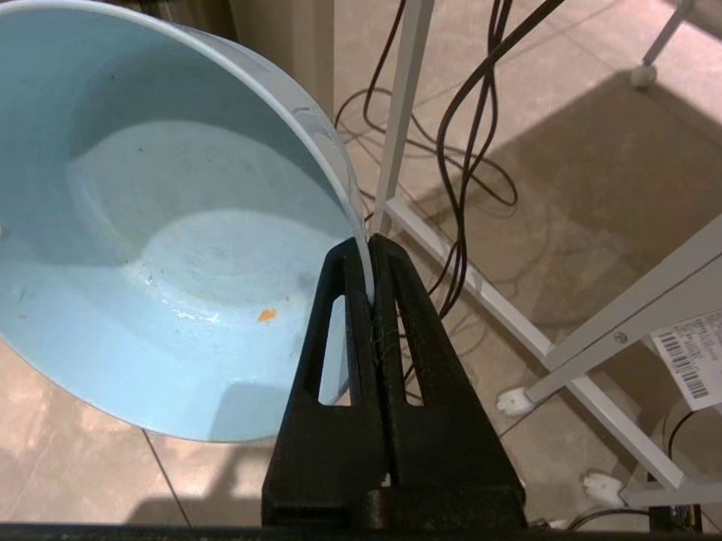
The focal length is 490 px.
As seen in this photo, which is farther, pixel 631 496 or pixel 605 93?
pixel 605 93

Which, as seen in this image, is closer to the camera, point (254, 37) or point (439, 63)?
point (254, 37)

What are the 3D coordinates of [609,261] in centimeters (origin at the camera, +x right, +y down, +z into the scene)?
(44.1, -1.6, 88.9)

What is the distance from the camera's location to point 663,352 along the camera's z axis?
0.479 m

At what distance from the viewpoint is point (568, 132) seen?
3.385 ft

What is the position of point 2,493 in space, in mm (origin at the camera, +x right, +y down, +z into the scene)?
(-513, 319, 647)

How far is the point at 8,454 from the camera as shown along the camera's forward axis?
2.204 ft

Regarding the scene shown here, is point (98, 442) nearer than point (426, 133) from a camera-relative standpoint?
Yes

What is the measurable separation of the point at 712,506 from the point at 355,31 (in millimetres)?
1136

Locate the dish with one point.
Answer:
(128, 226)

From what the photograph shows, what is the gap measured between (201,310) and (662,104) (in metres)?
1.217

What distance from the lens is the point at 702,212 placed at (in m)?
0.960

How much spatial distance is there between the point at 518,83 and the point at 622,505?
84.6 centimetres

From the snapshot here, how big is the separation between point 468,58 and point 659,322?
0.869m

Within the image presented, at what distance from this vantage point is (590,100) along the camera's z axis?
1.081m

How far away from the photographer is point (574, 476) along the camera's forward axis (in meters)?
0.716

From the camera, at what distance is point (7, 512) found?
0.639 meters

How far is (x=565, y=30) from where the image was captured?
119.2cm
